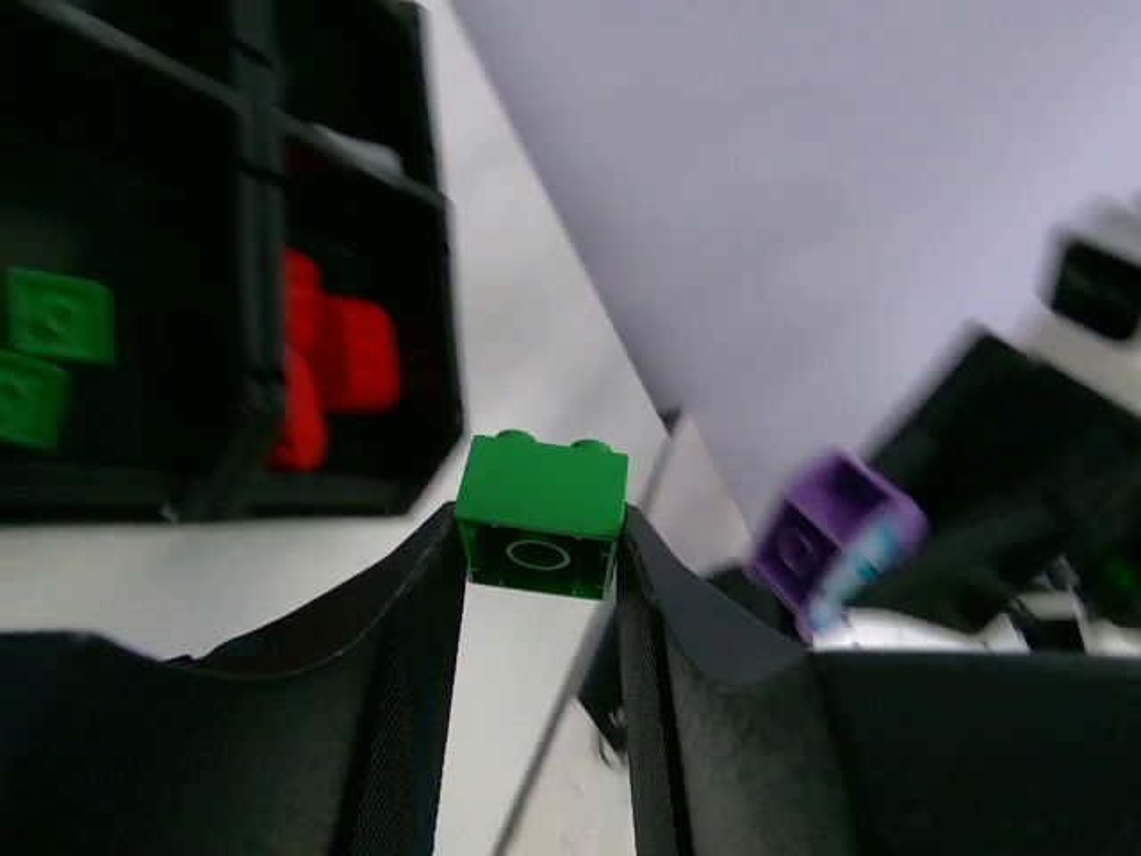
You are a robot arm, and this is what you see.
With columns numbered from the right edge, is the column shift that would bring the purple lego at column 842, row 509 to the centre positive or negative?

Positive.

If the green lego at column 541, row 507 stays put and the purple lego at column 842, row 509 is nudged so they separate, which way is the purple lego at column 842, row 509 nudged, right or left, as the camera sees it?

Right.

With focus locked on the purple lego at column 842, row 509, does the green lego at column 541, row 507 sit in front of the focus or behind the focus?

In front of the focus.

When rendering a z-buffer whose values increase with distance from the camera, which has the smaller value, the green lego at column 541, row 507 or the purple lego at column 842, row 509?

The green lego.

